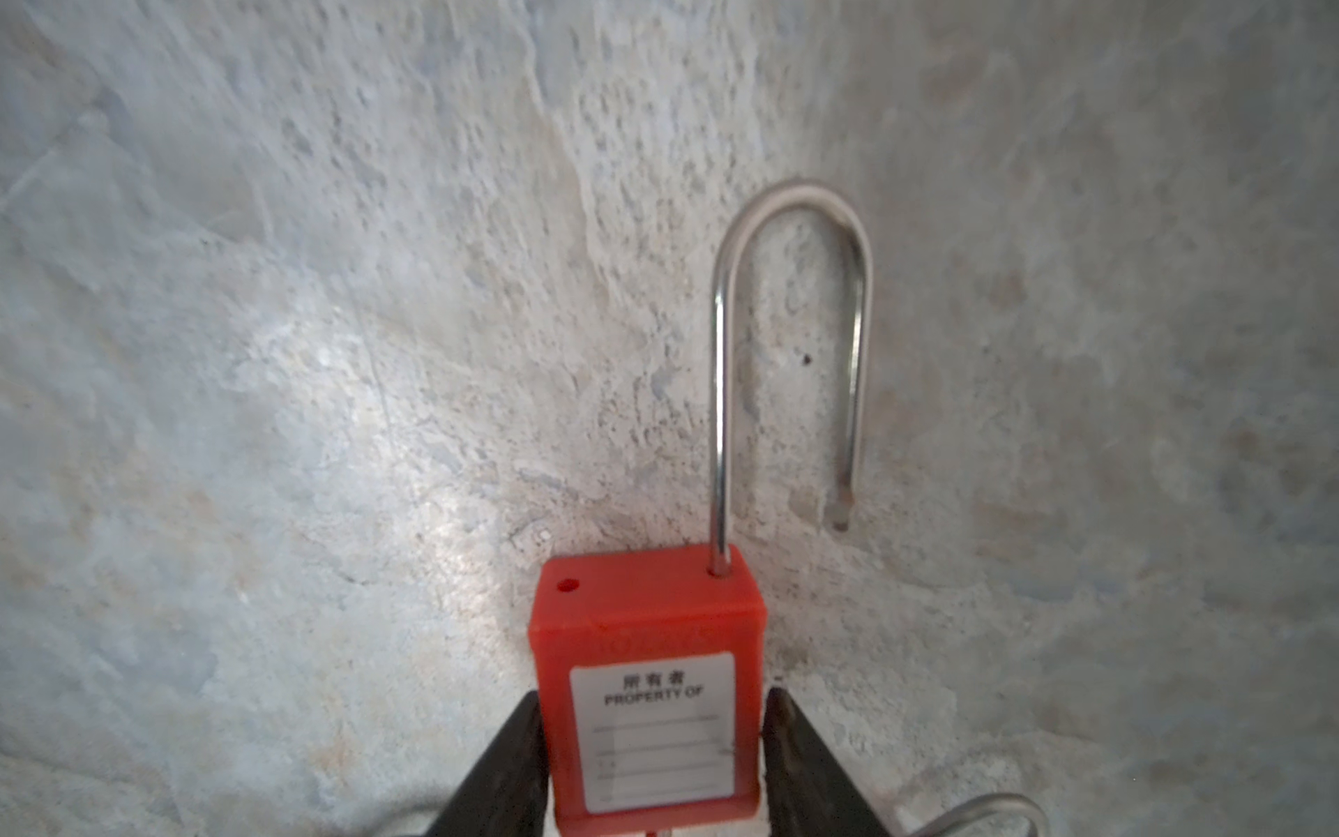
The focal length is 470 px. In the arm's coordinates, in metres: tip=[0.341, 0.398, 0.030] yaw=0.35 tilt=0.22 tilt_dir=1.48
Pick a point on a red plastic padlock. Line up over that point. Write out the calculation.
Red plastic padlock: pixel (644, 623)
Spot straight below the gripper: (639, 720)
Offset right in the image ≈ -0.001 m
Offset up in the image ≈ 0.030 m
Image right, in the arm's axes = (cos(yaw), sin(yaw)) = (cos(0.35), sin(0.35)) = (0.939, 0.343)
Image up, in the arm's axes = (-sin(yaw), cos(yaw)) = (-0.343, 0.939)
Move = offset right × image right + offset up × image up = -0.001 × (0.939, 0.343) + 0.030 × (-0.343, 0.939) = (-0.011, 0.028) m
New position = tip + move = (0.341, 0.398) + (-0.011, 0.028) = (0.330, 0.426) m
Length of the move = √((-0.011)² + 0.028²) = 0.030 m
Lined up before moving (within 0.02 m)? 0.030 ≥ 0.02, so no
